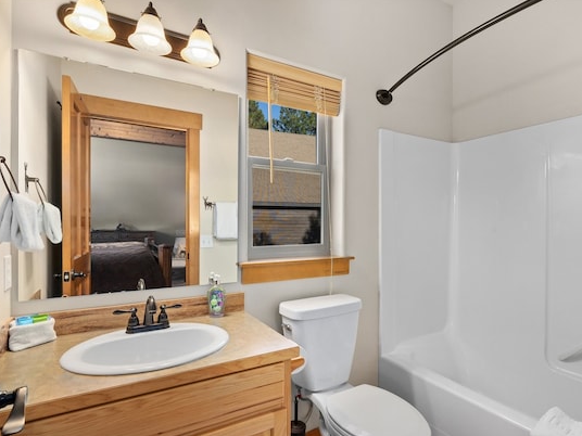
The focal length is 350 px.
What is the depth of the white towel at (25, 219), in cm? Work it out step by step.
Edges: (24, 193), (24, 251)
Actual span ≈ 18.1 cm
Span in pixels = 251 - 193 = 58 px
Distance from the camera = focal length * actual span / span in pixels = 350 * 18.1 / 58 = 109.2 cm
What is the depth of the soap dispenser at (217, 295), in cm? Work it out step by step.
Edges: (216, 274), (216, 317)
Actual span ≈ 19.2 cm
Span in pixels = 317 - 274 = 43 px
Distance from the camera = focal length * actual span / span in pixels = 350 * 19.2 / 43 = 156.3 cm
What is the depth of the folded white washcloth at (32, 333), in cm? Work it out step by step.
Edges: (7, 338), (56, 332)
Actual span ≈ 16.4 cm
Span in pixels = sqrt((56 - 7)^2 + (338 - 332)^2) = 49 px
Distance from the camera = focal length * actual span / span in pixels = 350 * 16.4 / 49 = 117.1 cm
